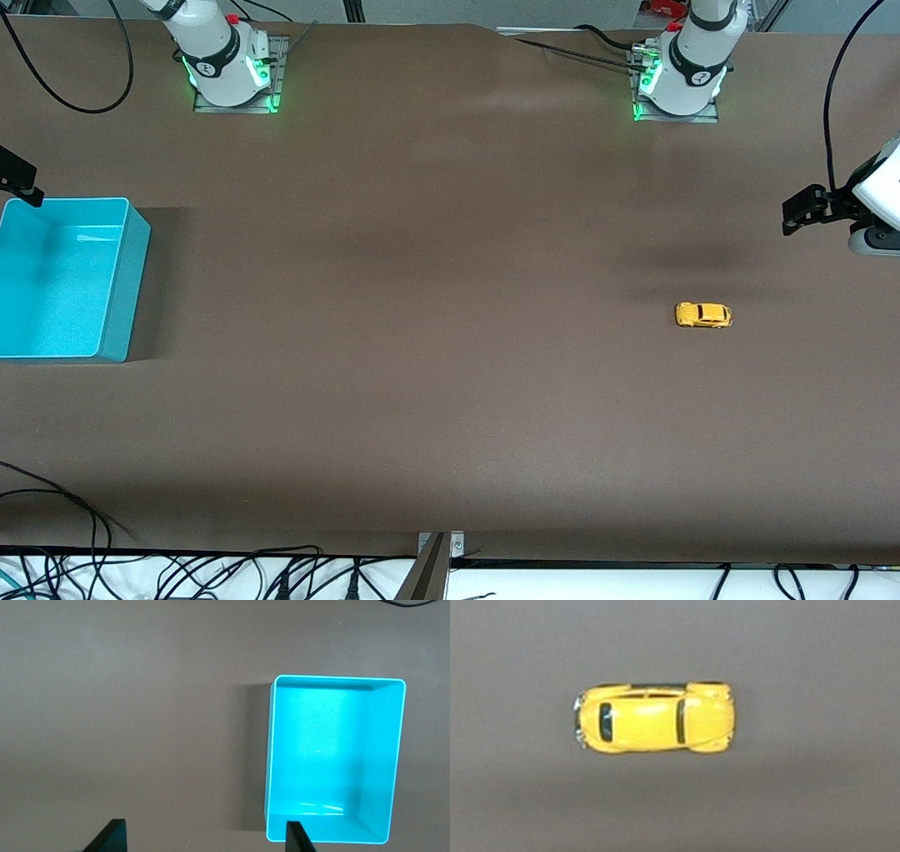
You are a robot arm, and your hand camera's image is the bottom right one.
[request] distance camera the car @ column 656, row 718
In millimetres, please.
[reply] 477 millimetres.
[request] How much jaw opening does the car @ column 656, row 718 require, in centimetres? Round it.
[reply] 4 centimetres.
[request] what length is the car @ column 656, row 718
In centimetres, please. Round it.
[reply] 11 centimetres.
